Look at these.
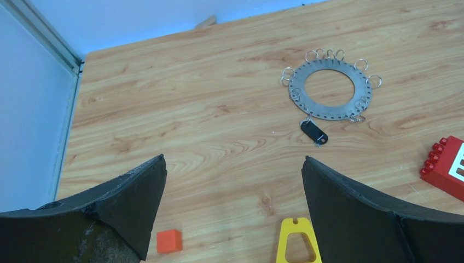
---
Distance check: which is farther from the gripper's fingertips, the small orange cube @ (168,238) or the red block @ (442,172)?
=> red block
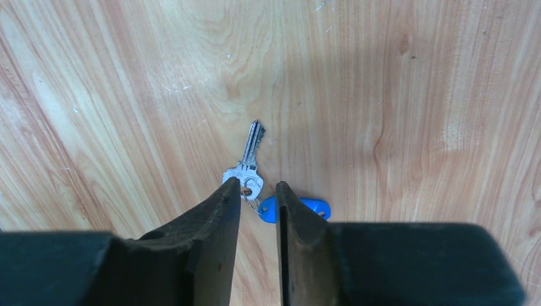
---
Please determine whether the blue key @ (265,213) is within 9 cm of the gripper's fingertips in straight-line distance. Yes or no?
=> Yes
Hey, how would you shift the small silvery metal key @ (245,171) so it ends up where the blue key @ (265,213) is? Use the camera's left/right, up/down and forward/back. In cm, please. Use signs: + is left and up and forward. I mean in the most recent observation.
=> (-1.2, -2.8, +1.2)
